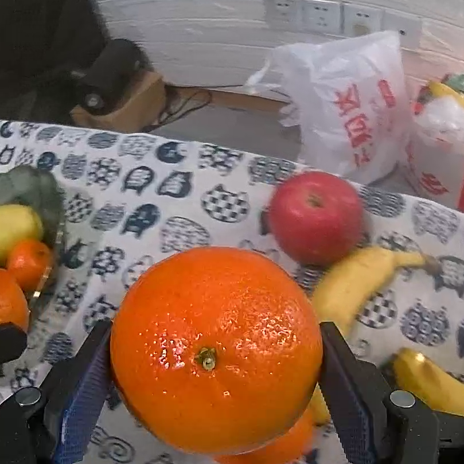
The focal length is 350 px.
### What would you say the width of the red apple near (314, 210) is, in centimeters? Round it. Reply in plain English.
From the image, the width of the red apple near (314, 210) is estimated at 7 centimeters.

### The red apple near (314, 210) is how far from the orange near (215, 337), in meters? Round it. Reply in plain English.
The red apple near (314, 210) lies at a distance from the orange near (215, 337) of about 0.17 meters.

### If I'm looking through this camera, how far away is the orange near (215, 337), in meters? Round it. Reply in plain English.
The z-distance from the camera to the orange near (215, 337) is 0.08 meters.

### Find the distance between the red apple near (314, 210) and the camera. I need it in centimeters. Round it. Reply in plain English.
From the lens, the red apple near (314, 210) is about 23 centimeters away.

